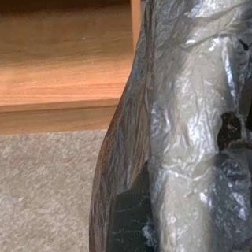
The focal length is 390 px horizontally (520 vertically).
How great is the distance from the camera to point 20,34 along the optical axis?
0.754m

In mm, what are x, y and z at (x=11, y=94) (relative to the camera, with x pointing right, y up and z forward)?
(-195, 39, 671)

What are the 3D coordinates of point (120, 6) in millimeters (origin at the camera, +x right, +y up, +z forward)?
(-11, 179, 785)

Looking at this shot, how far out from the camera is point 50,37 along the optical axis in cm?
74.6

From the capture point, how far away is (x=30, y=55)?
28.41 inches

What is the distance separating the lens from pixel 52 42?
2.417 ft

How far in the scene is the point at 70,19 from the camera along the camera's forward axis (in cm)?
76.8

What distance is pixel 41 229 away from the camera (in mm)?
598

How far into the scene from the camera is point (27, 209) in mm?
620

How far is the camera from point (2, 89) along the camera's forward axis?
67.9 cm

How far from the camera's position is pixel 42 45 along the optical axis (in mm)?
733

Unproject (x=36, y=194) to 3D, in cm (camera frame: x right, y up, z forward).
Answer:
(-14.6, -8.5, 63.4)
